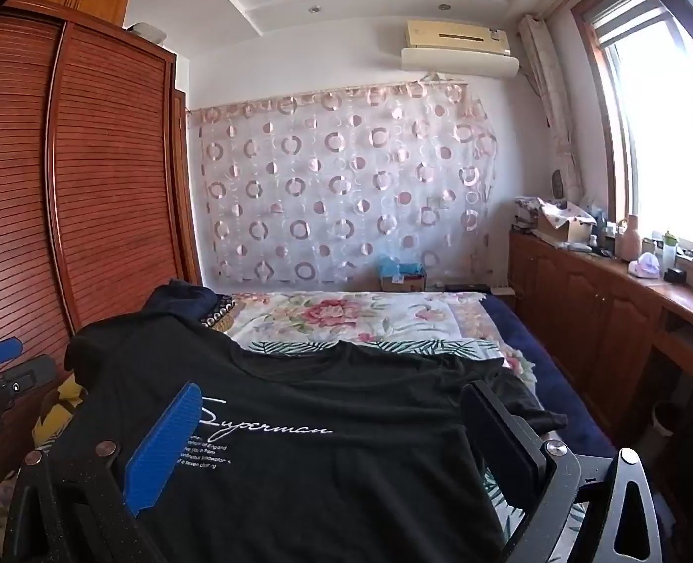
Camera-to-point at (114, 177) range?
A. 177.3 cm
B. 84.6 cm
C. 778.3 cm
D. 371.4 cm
B.
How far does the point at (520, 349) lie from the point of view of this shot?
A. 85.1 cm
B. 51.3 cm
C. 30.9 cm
A.
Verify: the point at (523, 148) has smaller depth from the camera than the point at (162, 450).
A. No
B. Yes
A.
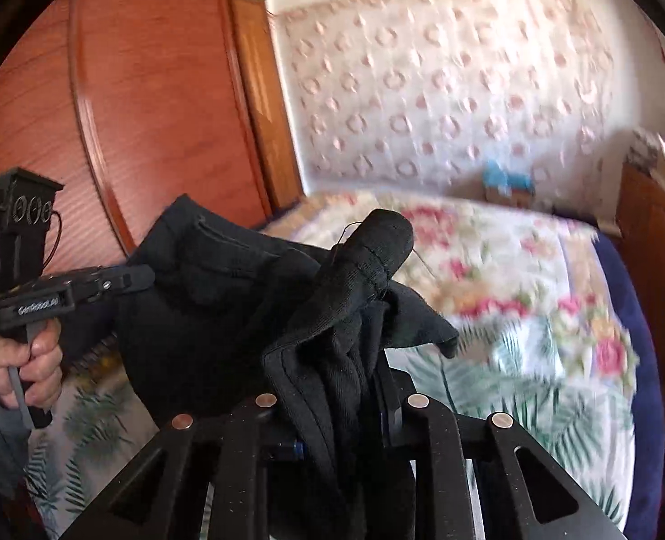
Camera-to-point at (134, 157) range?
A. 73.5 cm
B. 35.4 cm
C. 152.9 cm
A.
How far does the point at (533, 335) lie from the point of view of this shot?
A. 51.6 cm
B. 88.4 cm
A.
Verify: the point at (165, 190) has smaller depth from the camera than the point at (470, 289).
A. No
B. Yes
A.
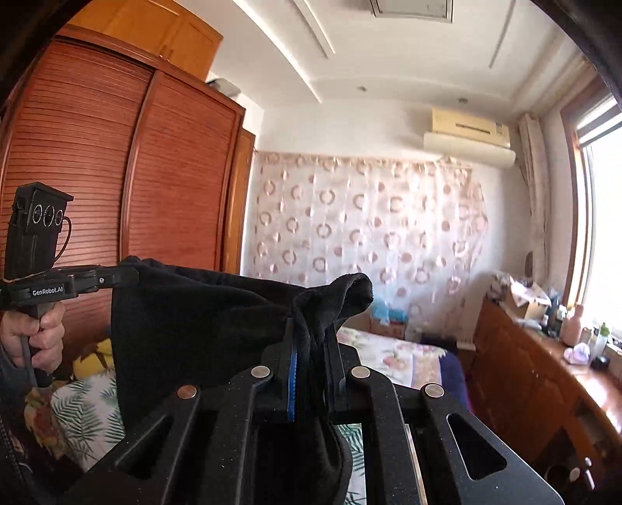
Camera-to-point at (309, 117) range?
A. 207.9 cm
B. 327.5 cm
A.
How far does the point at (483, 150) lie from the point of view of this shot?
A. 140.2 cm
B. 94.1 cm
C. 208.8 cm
A.
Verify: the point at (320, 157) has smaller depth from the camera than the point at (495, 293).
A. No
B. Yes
A.
